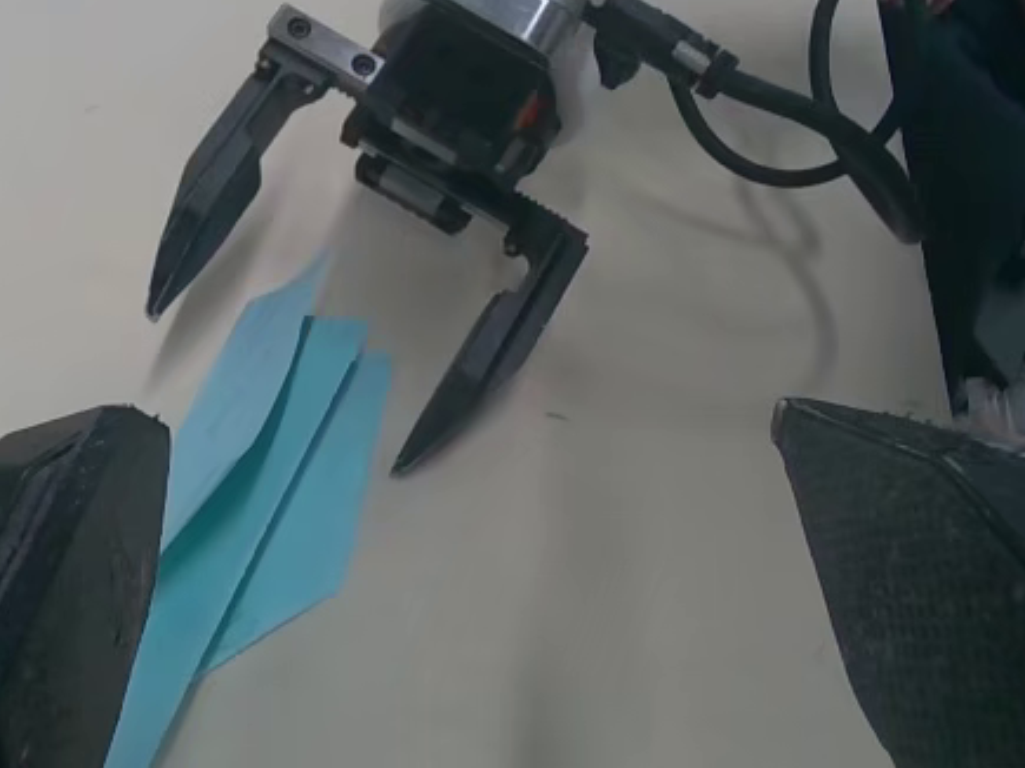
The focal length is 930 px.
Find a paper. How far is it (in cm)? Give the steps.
Pixel: (300, 566)
Opposite edges: (283, 508), (355, 544)
Apparent span = √((355 − 283)² + (544 − 508)²) = 80 px
Actual span ≈ 2.0 cm
Depth = focal length × actual span / apparent span = 930 × 2.0 / 80 = 23.2 cm
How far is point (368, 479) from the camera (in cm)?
23.0
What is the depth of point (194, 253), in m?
0.246
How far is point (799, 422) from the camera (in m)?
0.100
